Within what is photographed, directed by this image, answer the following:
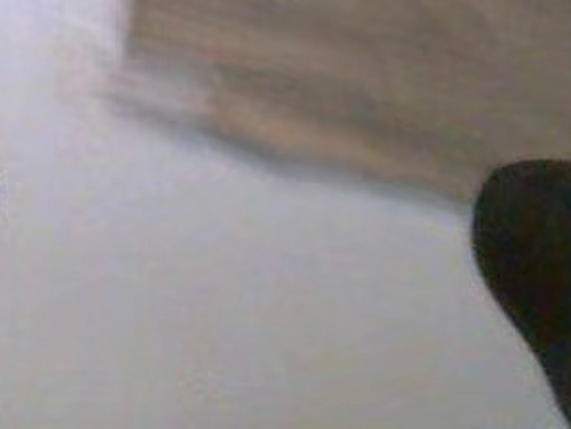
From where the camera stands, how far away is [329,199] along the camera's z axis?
0.371 metres

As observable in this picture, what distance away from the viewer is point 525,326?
0.333ft

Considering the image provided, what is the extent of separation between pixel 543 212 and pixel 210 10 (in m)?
0.237

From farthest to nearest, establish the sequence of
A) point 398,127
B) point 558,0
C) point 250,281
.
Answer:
point 250,281 → point 398,127 → point 558,0

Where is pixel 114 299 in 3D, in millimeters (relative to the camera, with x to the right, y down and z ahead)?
(-97, 48, 435)

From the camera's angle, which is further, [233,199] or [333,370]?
[333,370]

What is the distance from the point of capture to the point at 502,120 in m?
0.327

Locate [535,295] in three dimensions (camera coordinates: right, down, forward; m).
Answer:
(0.029, 0.009, 0.098)

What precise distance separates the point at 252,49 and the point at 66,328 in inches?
8.92

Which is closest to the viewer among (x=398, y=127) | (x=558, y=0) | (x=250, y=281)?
(x=558, y=0)

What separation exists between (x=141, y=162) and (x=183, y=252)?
59 mm

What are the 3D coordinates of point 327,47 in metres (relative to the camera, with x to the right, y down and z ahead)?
(0.017, -0.068, 0.314)

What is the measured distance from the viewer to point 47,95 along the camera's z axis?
0.353m

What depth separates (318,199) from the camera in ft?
1.221

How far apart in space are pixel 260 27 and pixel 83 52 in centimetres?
8.3

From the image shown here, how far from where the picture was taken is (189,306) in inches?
17.00

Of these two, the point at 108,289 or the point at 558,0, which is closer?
the point at 558,0

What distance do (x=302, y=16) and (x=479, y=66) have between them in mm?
72

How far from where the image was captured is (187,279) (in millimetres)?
418

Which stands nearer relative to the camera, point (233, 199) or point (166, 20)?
point (166, 20)

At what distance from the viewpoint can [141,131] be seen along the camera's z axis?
14.14 inches

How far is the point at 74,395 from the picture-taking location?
499 mm

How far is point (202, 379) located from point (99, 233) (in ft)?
0.393
